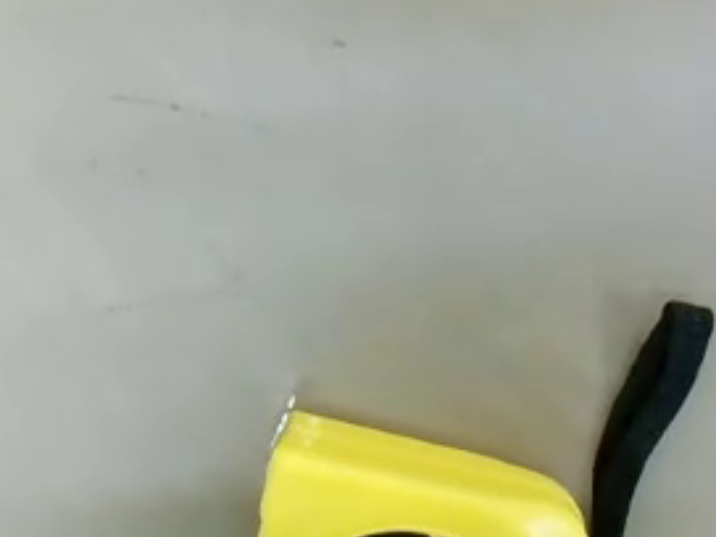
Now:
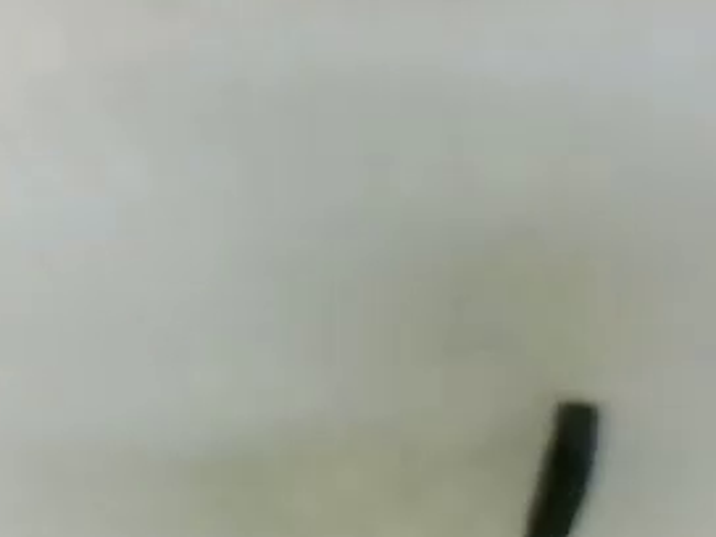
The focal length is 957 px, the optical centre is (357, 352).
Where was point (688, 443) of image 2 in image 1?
[707, 532]
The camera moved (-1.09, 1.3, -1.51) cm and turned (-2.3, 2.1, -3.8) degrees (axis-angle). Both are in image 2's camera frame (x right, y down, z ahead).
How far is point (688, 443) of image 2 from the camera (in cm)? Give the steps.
Same point in image 1: (707, 532)
Lens distortion: too large to triangulate
Depth by eye ≈ 19.7 cm
